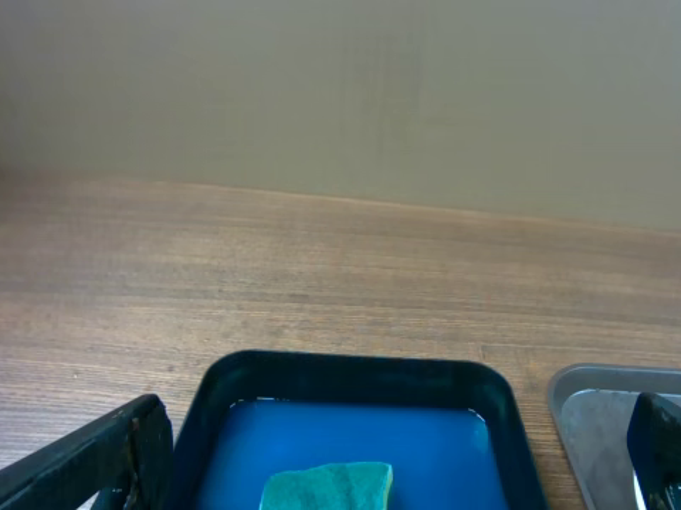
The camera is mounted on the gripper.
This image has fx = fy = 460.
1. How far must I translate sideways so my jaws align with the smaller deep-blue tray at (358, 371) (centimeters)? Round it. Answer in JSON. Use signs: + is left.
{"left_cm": 3}
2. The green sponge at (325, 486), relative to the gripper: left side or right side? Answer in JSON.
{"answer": "left"}
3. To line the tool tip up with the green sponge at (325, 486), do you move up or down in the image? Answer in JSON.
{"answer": "down"}
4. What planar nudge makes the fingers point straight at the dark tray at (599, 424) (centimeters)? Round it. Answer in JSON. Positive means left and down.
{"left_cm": -14, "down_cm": 18}
